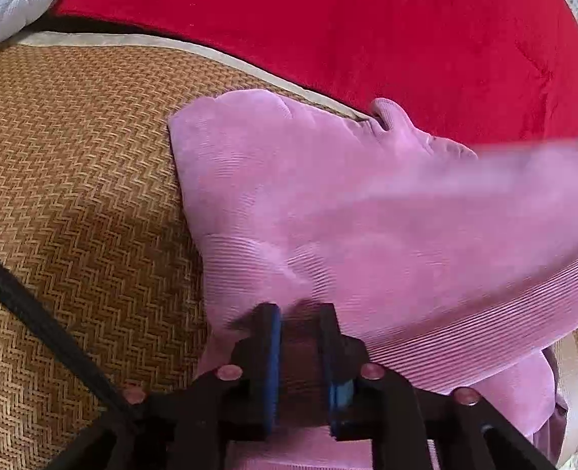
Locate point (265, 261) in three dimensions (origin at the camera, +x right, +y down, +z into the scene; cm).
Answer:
(-1.0, 1.2, 13.6)

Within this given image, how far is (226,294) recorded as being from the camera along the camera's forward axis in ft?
0.407

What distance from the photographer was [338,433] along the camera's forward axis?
0.216ft

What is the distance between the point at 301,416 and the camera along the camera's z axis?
9.3cm

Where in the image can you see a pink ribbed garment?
(347, 214)

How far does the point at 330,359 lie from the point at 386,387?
20 mm

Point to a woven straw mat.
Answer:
(43, 188)

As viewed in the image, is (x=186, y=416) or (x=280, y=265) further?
(x=280, y=265)

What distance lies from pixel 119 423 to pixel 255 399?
36mm

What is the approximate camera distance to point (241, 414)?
0.067 metres

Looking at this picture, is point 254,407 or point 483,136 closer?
point 254,407

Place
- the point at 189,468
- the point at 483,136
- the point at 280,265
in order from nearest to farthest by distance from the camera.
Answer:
the point at 189,468
the point at 280,265
the point at 483,136

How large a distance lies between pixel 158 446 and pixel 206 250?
9.0cm

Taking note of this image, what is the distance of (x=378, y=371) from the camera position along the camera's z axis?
0.076m

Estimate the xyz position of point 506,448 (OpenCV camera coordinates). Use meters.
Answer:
(0.050, 0.050, 0.046)

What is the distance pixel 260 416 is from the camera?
0.066m

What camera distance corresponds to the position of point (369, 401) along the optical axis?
71 millimetres

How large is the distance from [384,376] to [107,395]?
6.9cm

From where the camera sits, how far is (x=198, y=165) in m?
0.165
